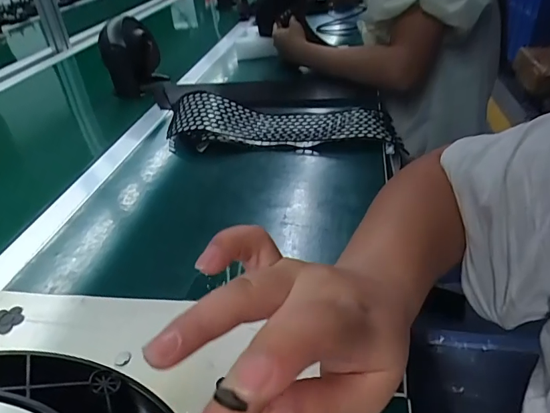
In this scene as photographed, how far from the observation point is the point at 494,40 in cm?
82.2

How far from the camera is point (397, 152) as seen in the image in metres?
0.550

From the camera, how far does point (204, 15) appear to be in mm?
2407

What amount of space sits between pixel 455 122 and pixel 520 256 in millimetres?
705

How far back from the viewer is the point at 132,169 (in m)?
0.561

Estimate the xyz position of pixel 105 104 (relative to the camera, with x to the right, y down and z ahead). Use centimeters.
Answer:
(-51.4, -31.0, 127.3)

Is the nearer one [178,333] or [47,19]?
[178,333]

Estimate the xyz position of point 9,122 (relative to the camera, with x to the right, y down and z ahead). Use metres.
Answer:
(-0.896, -0.282, 1.410)

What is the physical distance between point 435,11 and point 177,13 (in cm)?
190.4

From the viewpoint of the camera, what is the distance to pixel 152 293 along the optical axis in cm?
36.9

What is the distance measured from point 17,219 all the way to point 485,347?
5.364 feet

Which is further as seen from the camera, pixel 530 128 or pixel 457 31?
pixel 457 31

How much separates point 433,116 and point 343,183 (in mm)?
446

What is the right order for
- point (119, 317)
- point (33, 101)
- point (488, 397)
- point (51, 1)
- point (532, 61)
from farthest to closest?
point (532, 61), point (33, 101), point (51, 1), point (488, 397), point (119, 317)

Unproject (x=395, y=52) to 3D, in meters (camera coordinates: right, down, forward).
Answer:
(0.191, -0.245, 0.680)

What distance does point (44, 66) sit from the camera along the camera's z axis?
1258 mm

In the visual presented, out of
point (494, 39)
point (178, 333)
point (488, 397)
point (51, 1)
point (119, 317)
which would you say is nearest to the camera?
point (178, 333)

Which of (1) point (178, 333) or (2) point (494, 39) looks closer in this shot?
(1) point (178, 333)

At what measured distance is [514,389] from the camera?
1.747 ft

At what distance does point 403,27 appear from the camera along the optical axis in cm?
68.5

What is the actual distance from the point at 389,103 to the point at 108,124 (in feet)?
2.978

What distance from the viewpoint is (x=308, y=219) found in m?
0.439

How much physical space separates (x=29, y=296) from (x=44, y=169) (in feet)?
4.267
